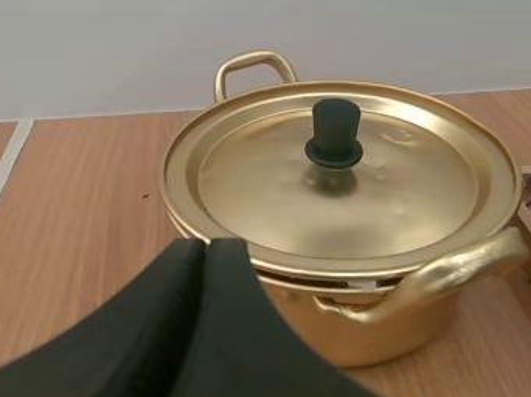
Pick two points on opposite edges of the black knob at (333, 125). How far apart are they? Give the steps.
Physical span: about 3.3 cm
Opposite edges: (333, 98), (333, 168)
Span in the image = 168 - 98 = 70 px
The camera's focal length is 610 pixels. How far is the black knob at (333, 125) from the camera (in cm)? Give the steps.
Depth = focal length * physical span / span in the image = 610 * 3.3 / 70 = 28.8 cm
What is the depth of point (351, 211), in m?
0.259
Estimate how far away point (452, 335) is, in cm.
29.2
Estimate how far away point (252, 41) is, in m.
0.481
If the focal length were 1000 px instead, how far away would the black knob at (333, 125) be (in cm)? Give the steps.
Depth = focal length * physical span / span in the image = 1000 * 3.3 / 70 = 47.1 cm
